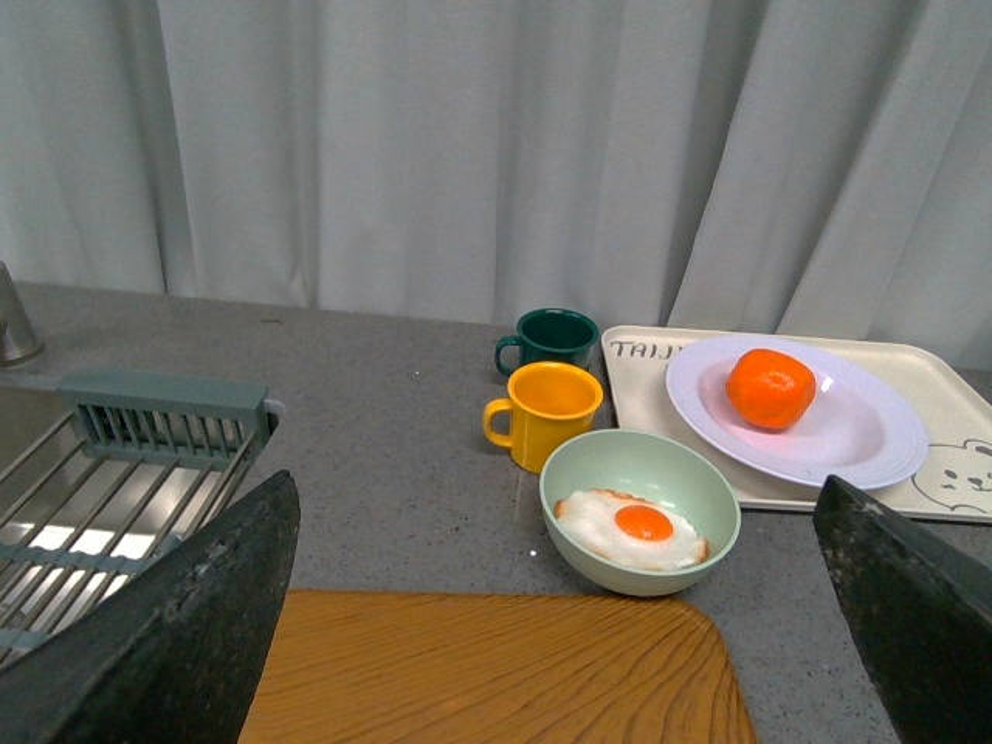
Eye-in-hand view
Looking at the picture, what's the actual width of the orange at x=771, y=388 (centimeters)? The orange at x=771, y=388: about 7.3 centimetres.
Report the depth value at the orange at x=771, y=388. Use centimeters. Maybe 54.1 centimetres.
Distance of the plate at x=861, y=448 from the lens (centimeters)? Its depth is about 55.8 centimetres.
